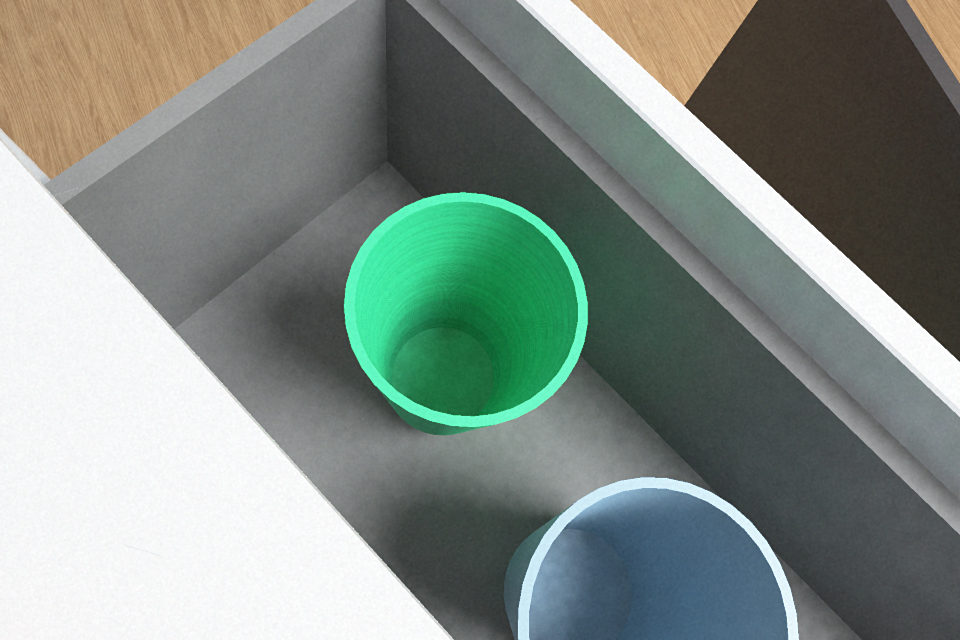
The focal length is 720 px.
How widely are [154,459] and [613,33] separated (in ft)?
6.243

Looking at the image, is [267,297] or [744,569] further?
[267,297]

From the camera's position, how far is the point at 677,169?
0.651 feet

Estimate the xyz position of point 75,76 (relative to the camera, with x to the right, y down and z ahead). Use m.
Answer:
(-0.920, -0.554, 1.630)

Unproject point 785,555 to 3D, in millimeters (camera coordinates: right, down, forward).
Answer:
(132, 101, 308)

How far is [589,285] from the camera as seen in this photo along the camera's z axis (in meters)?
0.271

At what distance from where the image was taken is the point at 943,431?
190 millimetres

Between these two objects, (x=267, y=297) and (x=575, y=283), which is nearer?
(x=575, y=283)

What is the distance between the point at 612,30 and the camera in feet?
6.034

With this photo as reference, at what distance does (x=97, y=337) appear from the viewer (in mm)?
146

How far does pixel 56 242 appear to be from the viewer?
151 millimetres

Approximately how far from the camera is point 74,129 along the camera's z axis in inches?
62.78

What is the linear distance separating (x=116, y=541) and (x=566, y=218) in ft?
0.553

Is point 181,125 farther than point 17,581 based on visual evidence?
Yes

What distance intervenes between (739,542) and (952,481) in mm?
61

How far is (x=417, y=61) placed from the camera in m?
0.252

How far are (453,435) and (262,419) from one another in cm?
8.2

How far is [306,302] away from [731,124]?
80.4cm

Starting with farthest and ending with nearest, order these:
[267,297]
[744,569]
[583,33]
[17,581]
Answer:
[267,297] > [744,569] > [583,33] > [17,581]

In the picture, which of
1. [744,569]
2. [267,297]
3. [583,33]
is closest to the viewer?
[583,33]

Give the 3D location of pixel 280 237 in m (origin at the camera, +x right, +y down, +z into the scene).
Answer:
(-0.089, -0.037, 0.320)

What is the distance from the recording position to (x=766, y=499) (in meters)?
0.284

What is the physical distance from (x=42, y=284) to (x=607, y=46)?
152 mm
